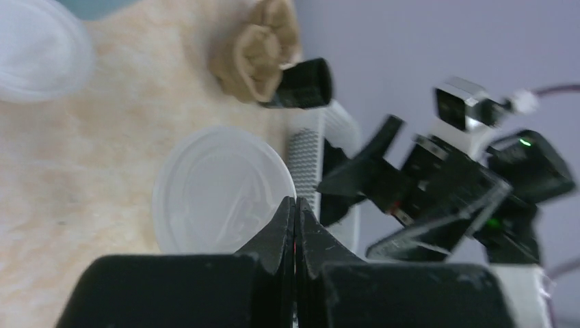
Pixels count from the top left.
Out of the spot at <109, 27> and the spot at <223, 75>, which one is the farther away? spot at <223, 75>
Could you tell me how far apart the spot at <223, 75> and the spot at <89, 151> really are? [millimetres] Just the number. 212
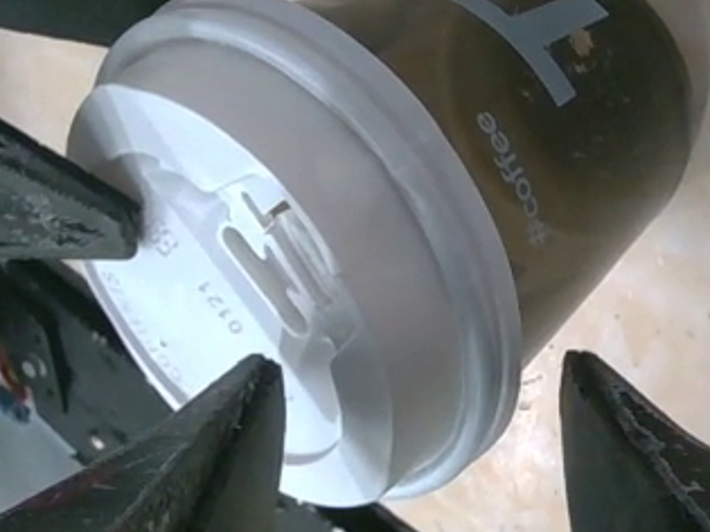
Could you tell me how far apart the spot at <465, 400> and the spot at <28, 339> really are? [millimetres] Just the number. 453
